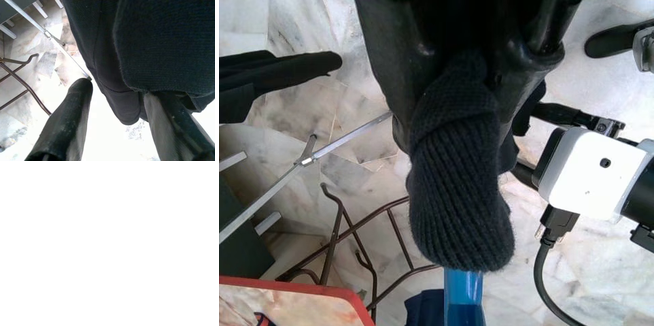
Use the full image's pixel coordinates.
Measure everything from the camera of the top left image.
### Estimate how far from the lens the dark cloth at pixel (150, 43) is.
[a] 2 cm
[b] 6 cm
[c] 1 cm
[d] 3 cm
b

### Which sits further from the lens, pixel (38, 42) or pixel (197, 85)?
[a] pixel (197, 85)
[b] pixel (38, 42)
b

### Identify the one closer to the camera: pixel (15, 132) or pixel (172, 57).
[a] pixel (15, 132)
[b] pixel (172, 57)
b

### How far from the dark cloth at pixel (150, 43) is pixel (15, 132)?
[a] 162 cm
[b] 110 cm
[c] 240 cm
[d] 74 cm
b

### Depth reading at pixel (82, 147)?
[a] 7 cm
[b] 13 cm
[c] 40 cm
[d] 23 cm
a

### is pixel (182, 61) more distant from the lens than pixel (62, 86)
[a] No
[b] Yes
a

